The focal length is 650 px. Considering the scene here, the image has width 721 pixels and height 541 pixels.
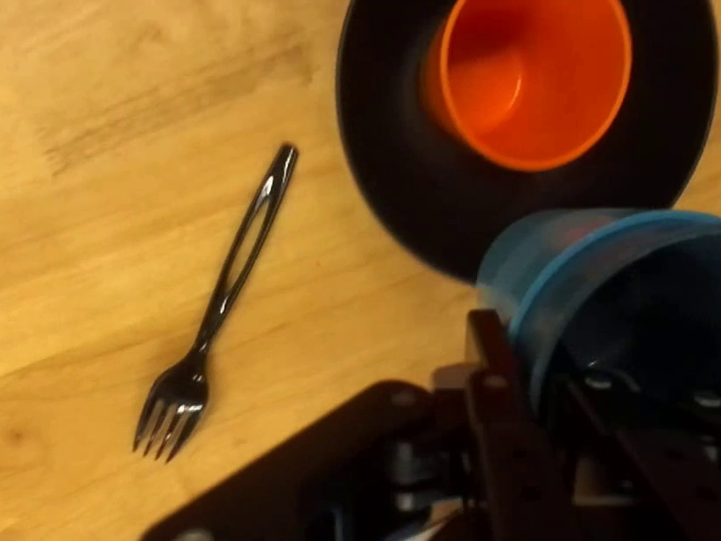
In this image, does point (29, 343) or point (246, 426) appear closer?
point (29, 343)

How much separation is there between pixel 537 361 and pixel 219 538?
0.263 ft

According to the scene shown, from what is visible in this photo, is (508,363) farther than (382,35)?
No

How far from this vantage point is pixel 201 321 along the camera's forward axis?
34.0 centimetres

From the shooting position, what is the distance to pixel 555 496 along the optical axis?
0.09m

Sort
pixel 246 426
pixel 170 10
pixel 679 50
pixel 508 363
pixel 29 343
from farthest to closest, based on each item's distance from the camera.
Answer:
pixel 246 426
pixel 29 343
pixel 170 10
pixel 679 50
pixel 508 363

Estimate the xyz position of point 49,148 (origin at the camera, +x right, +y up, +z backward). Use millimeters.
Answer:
(-145, 57, -311)

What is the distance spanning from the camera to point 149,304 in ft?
1.10

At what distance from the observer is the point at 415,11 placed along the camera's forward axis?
299 millimetres

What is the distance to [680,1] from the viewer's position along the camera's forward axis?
276 millimetres

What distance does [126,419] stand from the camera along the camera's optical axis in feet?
1.13

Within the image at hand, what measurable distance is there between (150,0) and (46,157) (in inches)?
3.45

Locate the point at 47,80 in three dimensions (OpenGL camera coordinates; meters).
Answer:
(-0.143, 0.087, -0.305)

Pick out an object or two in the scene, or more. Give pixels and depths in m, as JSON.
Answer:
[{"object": "dark blue cup", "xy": [712, 308], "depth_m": 0.170}]

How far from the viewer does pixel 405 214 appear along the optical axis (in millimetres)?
289

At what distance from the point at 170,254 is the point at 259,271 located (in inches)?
1.75

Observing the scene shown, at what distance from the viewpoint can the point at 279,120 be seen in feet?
1.06

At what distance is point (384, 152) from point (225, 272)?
0.336 feet
